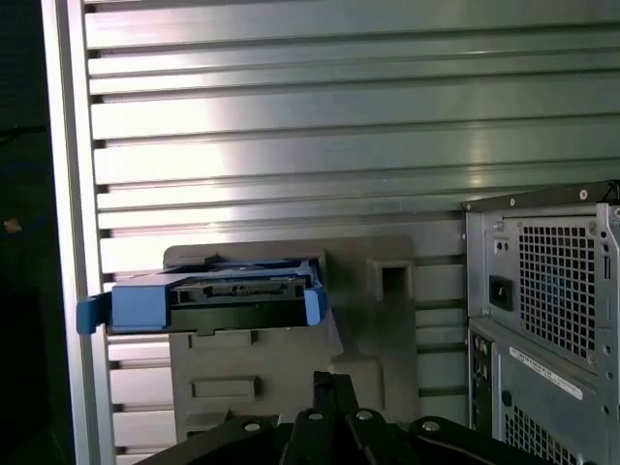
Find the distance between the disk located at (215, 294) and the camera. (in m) 0.188
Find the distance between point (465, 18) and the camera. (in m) 0.333
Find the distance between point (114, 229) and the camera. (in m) 0.343
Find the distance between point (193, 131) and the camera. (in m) 0.336
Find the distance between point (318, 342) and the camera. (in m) 0.334
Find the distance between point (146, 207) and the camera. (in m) 0.340
